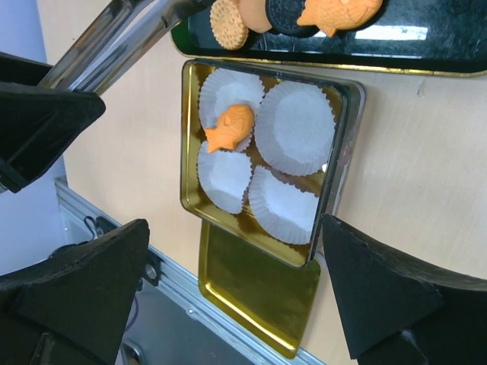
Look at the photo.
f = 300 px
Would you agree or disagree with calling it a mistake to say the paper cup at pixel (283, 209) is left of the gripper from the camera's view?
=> agree
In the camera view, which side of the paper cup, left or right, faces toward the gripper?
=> left
